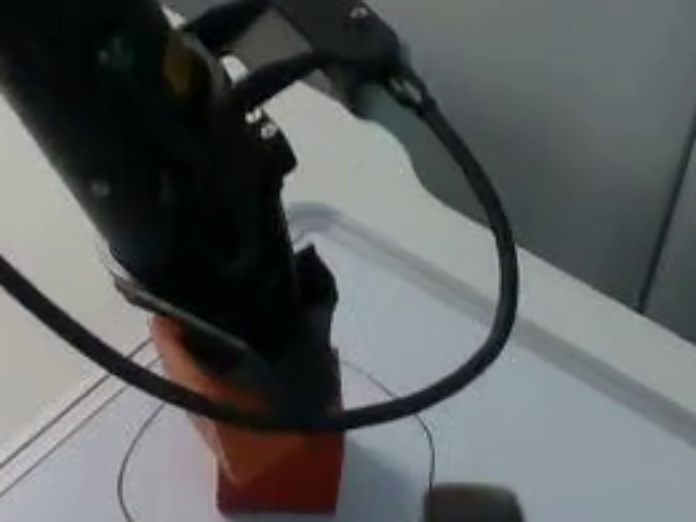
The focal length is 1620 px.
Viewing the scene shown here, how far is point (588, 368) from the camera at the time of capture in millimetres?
769

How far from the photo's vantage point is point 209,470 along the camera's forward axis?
70.0 centimetres

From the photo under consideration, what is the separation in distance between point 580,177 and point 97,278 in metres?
0.270

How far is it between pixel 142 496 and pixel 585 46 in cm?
32.7

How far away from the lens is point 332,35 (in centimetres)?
53.5

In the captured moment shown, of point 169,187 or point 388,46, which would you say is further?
point 388,46

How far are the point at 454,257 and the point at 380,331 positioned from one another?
0.072 m

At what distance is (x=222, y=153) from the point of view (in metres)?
0.499

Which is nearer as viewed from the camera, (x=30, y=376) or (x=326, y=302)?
(x=326, y=302)

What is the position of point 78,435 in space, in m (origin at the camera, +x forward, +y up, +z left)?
(0.706, -0.075, 0.116)

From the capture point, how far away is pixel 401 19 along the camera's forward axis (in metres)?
0.902

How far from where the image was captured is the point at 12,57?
1.448 feet

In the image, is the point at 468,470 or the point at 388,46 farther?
the point at 468,470

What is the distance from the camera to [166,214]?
499 millimetres

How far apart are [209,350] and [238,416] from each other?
0.99 inches

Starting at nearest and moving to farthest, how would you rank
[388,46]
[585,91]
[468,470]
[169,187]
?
[169,187]
[388,46]
[468,470]
[585,91]

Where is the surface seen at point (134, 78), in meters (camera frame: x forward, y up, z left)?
(0.461, 0.052, 0.061)

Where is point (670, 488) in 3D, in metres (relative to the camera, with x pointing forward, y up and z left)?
(0.723, -0.100, -0.141)

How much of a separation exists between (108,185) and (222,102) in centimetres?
4.3

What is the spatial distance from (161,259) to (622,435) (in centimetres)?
30.3

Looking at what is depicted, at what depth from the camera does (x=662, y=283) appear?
882mm

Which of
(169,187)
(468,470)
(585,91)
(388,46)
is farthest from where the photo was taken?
(585,91)

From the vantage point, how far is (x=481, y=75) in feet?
2.901
